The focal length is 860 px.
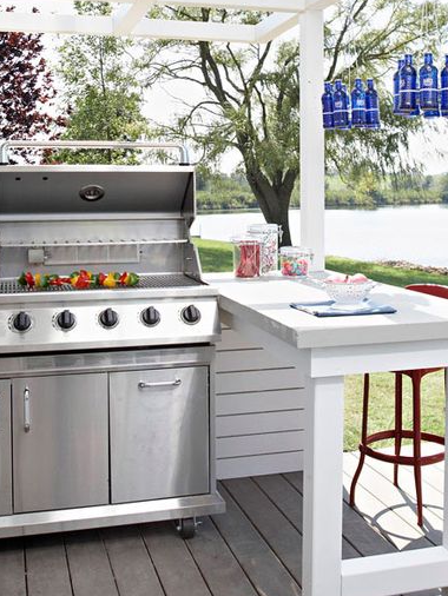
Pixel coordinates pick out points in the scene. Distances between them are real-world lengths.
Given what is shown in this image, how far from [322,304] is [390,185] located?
4.49 m

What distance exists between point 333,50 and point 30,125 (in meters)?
2.63

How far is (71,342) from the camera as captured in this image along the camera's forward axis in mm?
3035

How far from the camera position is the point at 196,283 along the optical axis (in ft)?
11.2

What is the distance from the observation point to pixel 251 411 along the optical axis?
12.5 feet

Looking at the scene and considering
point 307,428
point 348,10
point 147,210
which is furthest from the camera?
point 348,10

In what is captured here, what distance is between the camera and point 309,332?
2320 mm

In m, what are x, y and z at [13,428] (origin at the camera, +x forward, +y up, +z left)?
(3.03, -0.46, 0.74)

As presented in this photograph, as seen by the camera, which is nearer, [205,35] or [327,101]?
[327,101]

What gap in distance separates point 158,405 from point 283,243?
465 cm

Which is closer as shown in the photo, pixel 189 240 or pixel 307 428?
pixel 307 428

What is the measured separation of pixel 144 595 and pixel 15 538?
72 centimetres

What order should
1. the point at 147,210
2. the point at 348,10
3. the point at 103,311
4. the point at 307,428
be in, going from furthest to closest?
the point at 348,10, the point at 147,210, the point at 103,311, the point at 307,428

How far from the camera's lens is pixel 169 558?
3.03m

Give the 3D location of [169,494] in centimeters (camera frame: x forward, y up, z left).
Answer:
(320, -73, 20)

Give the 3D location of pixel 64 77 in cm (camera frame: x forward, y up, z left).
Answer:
(633, 162, 117)

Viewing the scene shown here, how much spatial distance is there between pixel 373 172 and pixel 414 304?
450cm

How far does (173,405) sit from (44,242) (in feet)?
2.89

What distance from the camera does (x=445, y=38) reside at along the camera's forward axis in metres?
6.94

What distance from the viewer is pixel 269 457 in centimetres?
389

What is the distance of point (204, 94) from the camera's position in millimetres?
6991

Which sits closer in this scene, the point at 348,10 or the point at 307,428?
the point at 307,428

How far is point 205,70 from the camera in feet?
23.0
